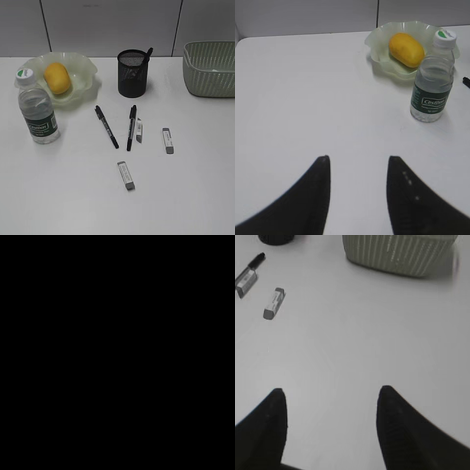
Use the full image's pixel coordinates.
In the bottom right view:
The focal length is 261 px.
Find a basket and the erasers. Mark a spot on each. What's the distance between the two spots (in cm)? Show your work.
Basket: pixel (400, 253), depth ≈ 43.9 cm
Erasers: pixel (274, 304), depth ≈ 41.5 cm
Offset in the image plane ≈ 22.3 cm
Depth offset = 43.9 - 41.5 = 2.4 cm
Distance = √(offset in the image plane² + depth offset²) = √(22.3² + 2.4²) = 22.4 cm
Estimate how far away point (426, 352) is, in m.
0.394
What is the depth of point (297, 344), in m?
0.390
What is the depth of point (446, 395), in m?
0.357
